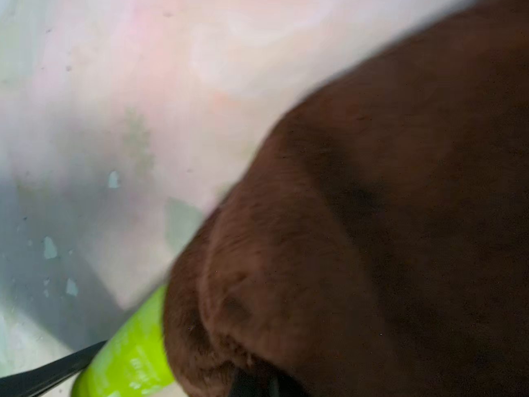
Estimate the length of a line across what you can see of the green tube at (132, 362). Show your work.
True span: about 3.5 cm
Edge pixels: (109, 340), (161, 389)
Span in the image = sqrt((161 - 109)^2 + (389 - 340)^2) = 71 px
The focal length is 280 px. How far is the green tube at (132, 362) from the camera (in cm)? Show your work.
Depth = focal length * true span / span in the image = 280 * 3.5 / 71 = 13.8 cm
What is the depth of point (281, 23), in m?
0.102
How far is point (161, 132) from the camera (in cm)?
14.1
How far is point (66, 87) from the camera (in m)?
0.179
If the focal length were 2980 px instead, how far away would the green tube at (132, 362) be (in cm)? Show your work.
Depth = focal length * true span / span in the image = 2980 * 3.5 / 71 = 146.9 cm
